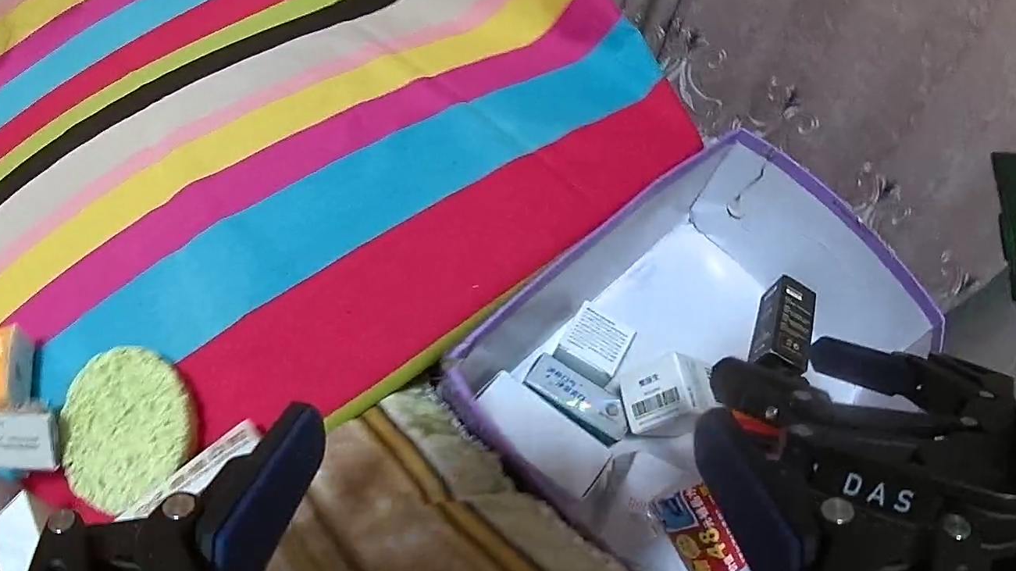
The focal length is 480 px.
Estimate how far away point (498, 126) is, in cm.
30.3
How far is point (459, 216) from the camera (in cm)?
25.5
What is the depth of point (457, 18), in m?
0.38
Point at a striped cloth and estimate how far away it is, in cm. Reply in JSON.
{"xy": [262, 121], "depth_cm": 28.0}
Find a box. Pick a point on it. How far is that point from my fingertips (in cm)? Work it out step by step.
Where the fingertips would meet: pixel (508, 400), depth ≈ 13.1 cm
Box: pixel (592, 406), depth ≈ 27.9 cm
Forward = object depth - fingertip depth = 27.9 - 13.1 = 14.8 cm
Right of the fingertips ≈ 5.0 cm
Down from the fingertips ≈ 4.4 cm
Distance = sqrt(forward^2 + right^2 + down^2) = sqrt(14.8^2 + 5.0^2 + 4.4^2) = 16.2 cm
